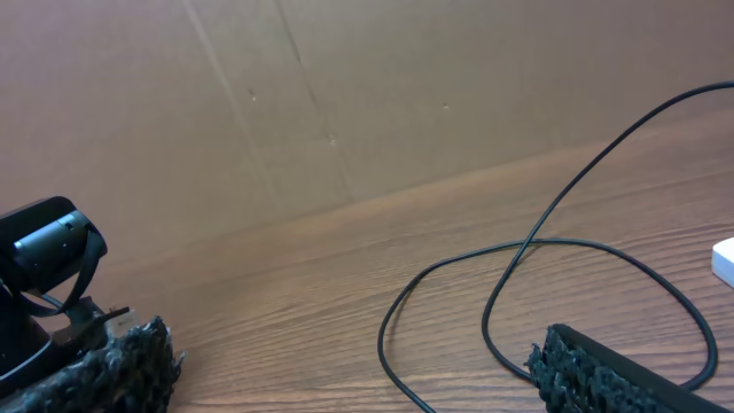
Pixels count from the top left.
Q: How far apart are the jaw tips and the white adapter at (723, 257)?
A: 12.9 in
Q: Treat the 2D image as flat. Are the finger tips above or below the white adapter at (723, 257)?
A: below
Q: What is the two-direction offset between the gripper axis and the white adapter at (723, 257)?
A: right by 10.6 in and down by 3.2 in
